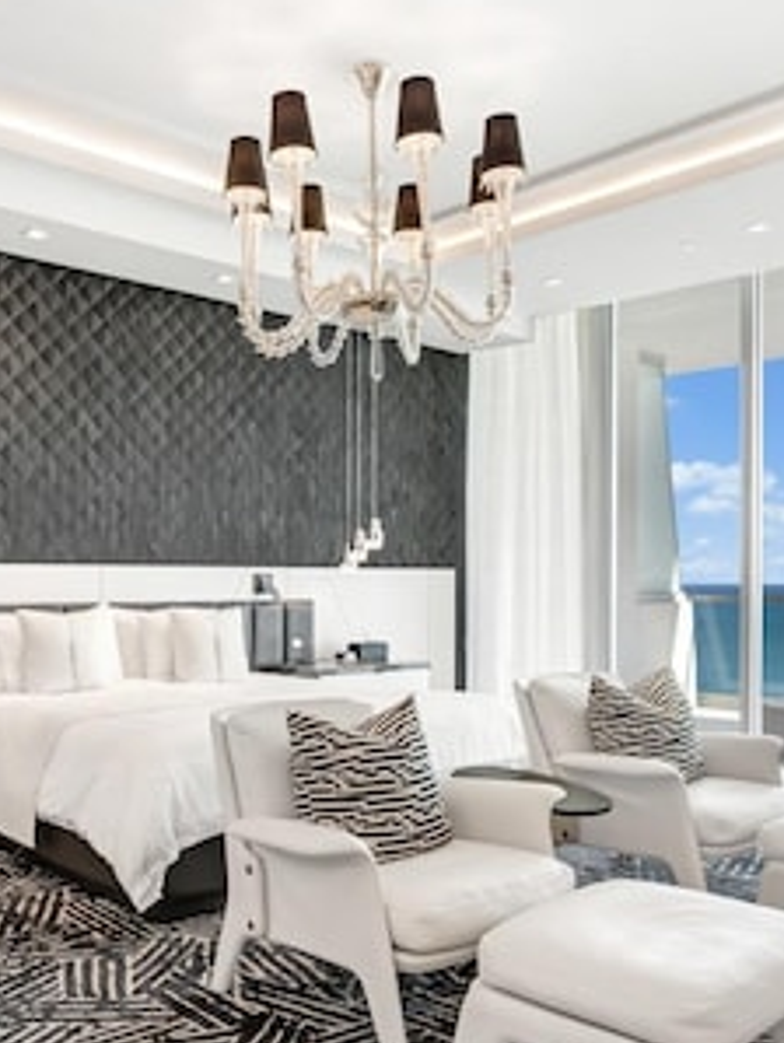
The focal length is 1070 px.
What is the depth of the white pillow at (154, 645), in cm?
578.1
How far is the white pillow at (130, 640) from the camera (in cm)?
574.2
